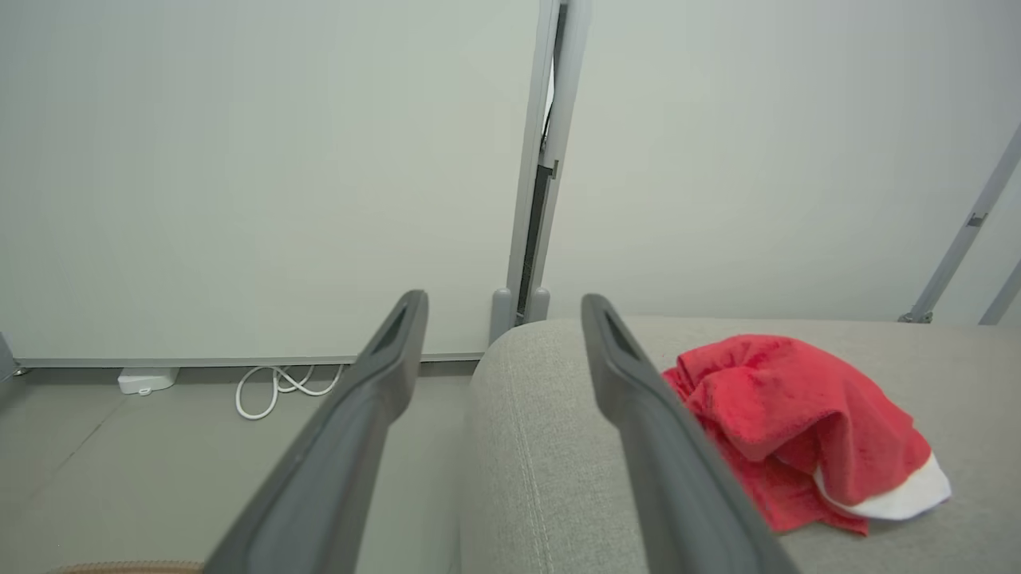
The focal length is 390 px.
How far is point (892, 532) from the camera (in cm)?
24.9
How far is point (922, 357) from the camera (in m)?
0.47
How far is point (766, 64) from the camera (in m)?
0.65
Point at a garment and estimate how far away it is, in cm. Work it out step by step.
Position in the image: (782, 414)
Opposite edges: (744, 335), (874, 520)
Apparent size = √((874 - 744)² + (520 - 335)²) = 226 px
True size ≈ 14.1 cm
Distance = focal length × true size / apparent size = 390 × 14.1 / 226 = 24.3 cm
